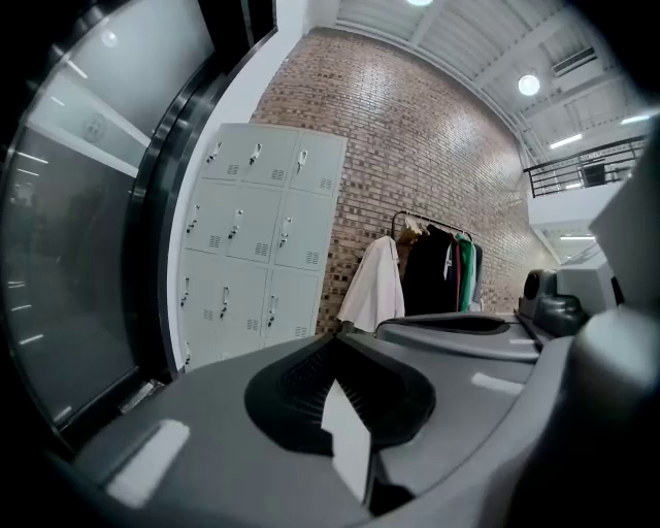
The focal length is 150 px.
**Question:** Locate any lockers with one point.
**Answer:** 259,242

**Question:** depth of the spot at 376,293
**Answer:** 96.3 cm

